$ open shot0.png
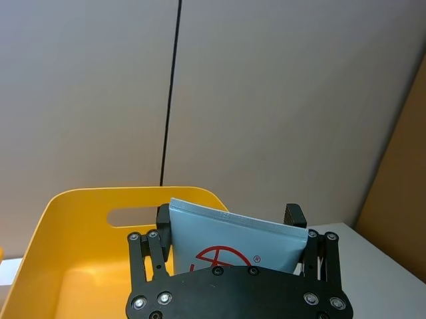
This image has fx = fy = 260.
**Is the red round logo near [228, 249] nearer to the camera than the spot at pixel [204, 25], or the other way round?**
the red round logo near [228, 249]

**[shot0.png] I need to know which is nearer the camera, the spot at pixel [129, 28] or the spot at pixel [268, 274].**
the spot at pixel [268, 274]

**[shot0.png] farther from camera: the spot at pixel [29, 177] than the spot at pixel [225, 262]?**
yes

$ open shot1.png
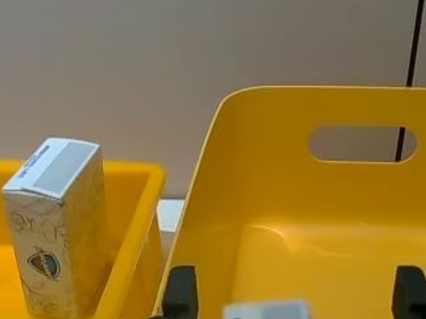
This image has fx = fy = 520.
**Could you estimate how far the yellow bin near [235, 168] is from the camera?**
roughly 37.2 cm

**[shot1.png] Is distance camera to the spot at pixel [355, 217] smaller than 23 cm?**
no

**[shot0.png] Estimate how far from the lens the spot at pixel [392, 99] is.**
roughly 48.4 cm

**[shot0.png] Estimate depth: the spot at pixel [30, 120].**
roughly 30.0 cm

